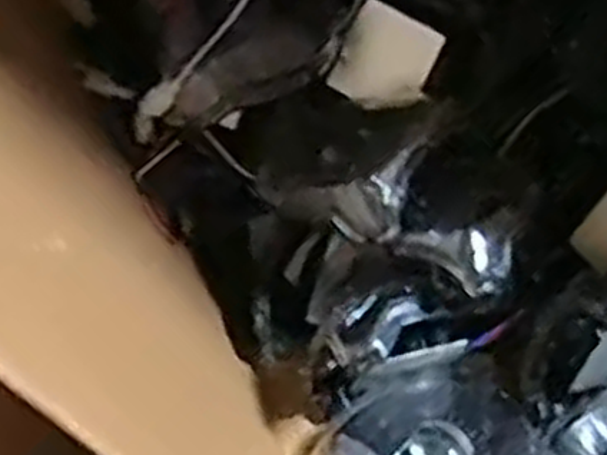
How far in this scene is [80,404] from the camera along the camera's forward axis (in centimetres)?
42.3

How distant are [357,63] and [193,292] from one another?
0.194 m

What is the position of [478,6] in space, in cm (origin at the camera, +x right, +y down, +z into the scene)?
(12.4, -15.7, 74.6)

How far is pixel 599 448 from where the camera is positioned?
0.661 m

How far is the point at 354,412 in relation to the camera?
27.39 inches

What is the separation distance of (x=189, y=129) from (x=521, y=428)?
28.4 centimetres

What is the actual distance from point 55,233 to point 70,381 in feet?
0.349

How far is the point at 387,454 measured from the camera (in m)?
0.685

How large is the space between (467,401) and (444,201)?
5.50 inches

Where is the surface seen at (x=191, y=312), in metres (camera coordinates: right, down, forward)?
(-0.071, 0.055, 0.719)

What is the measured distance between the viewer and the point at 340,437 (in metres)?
0.681

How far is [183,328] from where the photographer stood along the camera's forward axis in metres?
0.676

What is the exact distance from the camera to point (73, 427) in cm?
41.0

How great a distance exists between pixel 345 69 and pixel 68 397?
40.0cm

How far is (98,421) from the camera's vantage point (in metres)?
0.426

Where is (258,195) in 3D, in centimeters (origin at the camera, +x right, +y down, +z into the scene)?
(-2.8, -2.2, 72.6)

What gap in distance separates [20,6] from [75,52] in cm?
4.2

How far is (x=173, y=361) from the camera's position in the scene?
609mm
